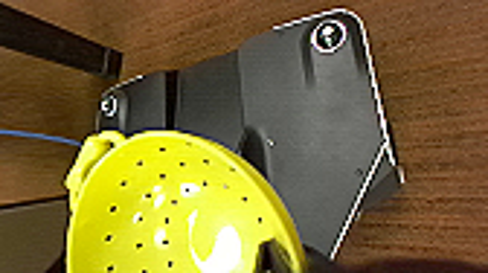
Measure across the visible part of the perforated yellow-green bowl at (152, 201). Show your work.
Physical span ~ 10.2 cm
Edge pixels: (71, 201), (280, 201)
Span in pixels = 280 - 71 = 209 px
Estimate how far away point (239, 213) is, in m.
0.144
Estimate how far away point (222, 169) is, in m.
0.141
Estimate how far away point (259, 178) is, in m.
0.122
